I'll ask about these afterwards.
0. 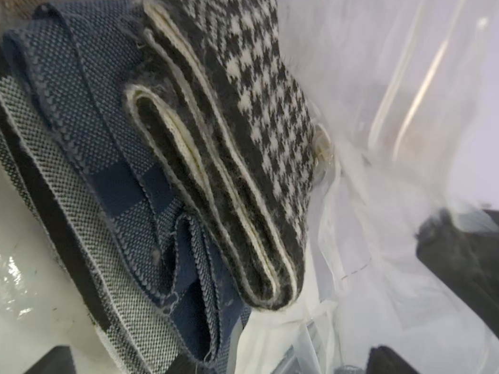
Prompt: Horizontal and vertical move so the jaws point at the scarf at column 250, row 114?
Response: right by 0.014 metres, up by 0.034 metres

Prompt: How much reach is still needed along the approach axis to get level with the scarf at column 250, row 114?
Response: about 0.131 metres

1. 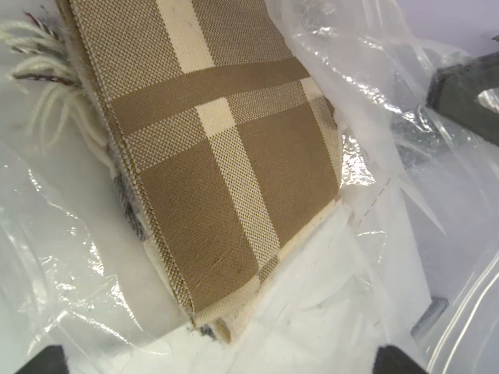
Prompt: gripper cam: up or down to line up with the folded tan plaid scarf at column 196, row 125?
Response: up

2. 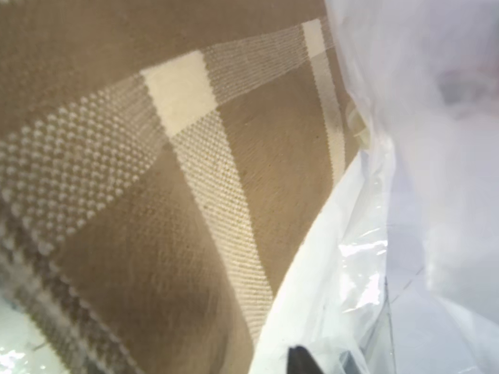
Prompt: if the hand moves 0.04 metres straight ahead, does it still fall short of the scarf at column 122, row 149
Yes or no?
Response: no

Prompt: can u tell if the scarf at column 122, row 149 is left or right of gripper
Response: left

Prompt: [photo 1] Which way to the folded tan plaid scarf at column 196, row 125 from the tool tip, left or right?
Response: left

